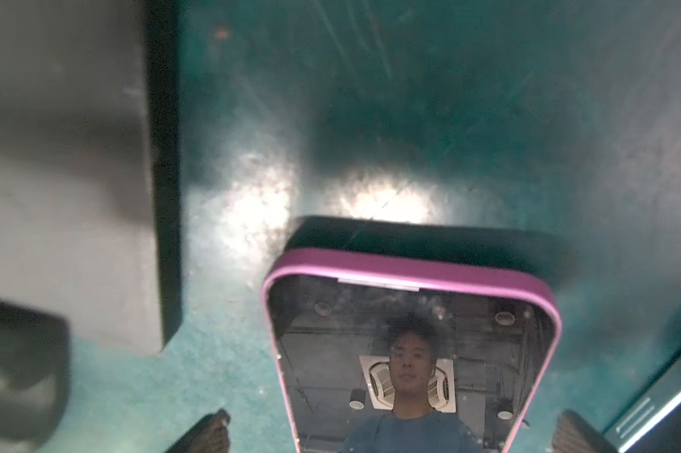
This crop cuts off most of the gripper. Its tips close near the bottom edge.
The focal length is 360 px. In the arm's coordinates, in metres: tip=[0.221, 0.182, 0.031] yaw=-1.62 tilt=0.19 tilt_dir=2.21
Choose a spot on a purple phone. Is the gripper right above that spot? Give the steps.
Purple phone: at (413, 347)
Spot straight below the gripper: (392, 389)
Error right in the picture ~ 0.005 m
Error up in the picture ~ 0.017 m
Picture right, in the arm's axes = (cos(yaw), sin(yaw)) = (cos(-1.62), sin(-1.62)) = (-0.049, -0.999)
Picture up, in the arm's axes = (-sin(yaw), cos(yaw)) = (0.999, -0.049)
Move = error right * picture right + error up * picture up = 0.005 * (-0.049, -0.999) + 0.017 * (0.999, -0.049) = (0.017, -0.006) m
Goal = tip + move = (0.221, 0.182) + (0.017, -0.006) = (0.238, 0.176) m
Length of the move = sqrt(0.017**2 + (-0.006)**2) = 0.018 m
Lined up (within 0.02 m)? 0.018 < 0.02, so yes
